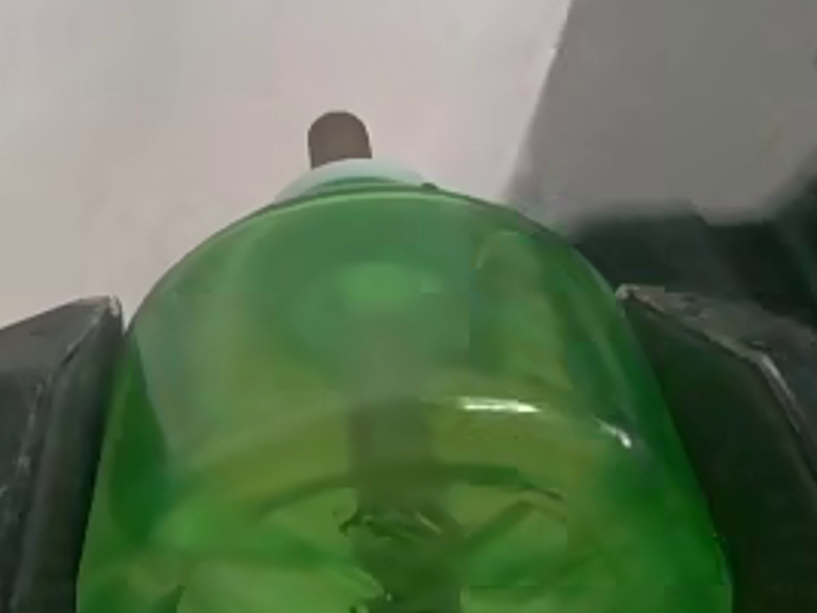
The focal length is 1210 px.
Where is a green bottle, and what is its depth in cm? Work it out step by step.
Position in the image: (406, 577)
Edges: (101, 455), (725, 572)
Span in pixels = sqrt((725 - 101)^2 + (572 - 455)^2) = 635 px
True span: about 4.2 cm
Distance from the camera = focal length * true span / span in pixels = 1210 * 4.2 / 635 = 8.0 cm
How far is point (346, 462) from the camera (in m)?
0.074
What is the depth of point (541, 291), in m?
0.087
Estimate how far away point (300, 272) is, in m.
0.088
